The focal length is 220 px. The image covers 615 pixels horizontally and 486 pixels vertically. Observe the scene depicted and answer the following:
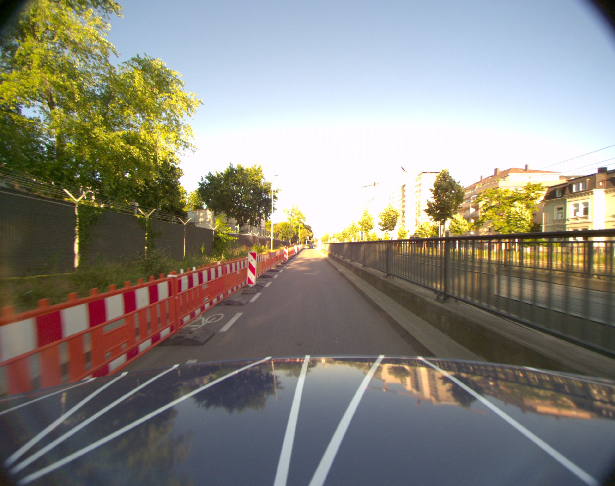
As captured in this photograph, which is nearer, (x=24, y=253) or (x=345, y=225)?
(x=24, y=253)

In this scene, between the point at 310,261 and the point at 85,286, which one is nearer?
the point at 85,286

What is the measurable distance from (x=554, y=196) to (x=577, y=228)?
7.55m

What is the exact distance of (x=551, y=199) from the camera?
3836cm

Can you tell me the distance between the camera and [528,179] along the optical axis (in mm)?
48159

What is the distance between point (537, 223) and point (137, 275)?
61611 millimetres

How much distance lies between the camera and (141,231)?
26.7 ft

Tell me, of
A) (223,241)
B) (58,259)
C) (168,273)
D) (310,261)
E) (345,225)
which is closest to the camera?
(58,259)

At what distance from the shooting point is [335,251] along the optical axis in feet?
57.0

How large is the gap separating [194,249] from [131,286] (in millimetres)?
6000

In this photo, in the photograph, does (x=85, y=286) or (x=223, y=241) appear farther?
(x=223, y=241)

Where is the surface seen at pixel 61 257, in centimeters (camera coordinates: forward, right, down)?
(561, -630, 37)

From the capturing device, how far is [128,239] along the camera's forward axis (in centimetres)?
764

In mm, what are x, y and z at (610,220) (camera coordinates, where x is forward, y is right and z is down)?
(30805, 42758, -3101)

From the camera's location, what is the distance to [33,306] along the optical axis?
13.7ft

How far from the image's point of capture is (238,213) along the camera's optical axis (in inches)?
1644

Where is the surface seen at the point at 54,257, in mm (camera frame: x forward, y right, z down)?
(5437, -6276, 362)

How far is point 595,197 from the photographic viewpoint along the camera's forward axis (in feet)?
104

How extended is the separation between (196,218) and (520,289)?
52.4 m

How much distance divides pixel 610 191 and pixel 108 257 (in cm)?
5489

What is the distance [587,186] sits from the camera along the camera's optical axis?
3229 centimetres

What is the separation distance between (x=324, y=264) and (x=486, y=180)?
61.8m

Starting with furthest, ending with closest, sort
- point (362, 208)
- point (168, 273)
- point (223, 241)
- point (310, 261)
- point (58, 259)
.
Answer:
1. point (362, 208)
2. point (310, 261)
3. point (223, 241)
4. point (168, 273)
5. point (58, 259)
